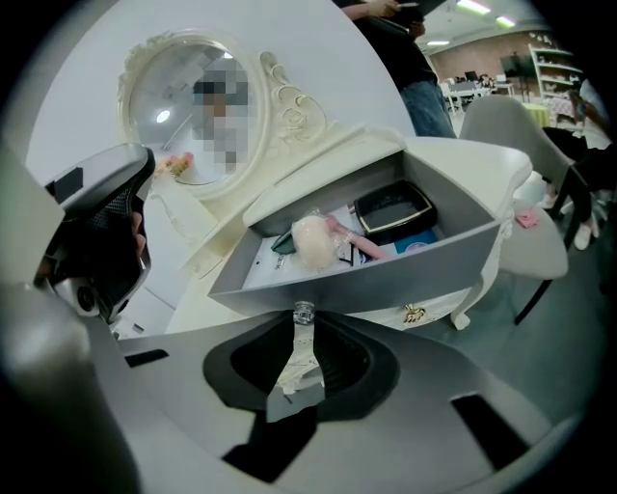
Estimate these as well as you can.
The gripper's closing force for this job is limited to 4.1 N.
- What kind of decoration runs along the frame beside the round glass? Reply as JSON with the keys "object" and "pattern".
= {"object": "mirror frame", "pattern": "carved ornate scrollwork"}
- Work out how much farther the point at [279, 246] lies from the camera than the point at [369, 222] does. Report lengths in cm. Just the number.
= 6.4
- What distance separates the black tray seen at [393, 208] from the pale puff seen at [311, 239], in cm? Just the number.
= 8.5
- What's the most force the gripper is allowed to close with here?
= The gripper may close with at most 4.1 N.
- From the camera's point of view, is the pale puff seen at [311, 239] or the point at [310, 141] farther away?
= point at [310, 141]
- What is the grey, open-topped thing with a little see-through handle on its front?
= It is a drawer pulled out of the white table.
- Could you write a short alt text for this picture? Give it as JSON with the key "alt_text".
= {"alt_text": "Wide-angle gripper view of an ornate white dressing table with its drawer open and small items inside, in a bright room with people nearby."}
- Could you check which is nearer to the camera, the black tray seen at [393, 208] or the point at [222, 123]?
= black tray seen at [393, 208]
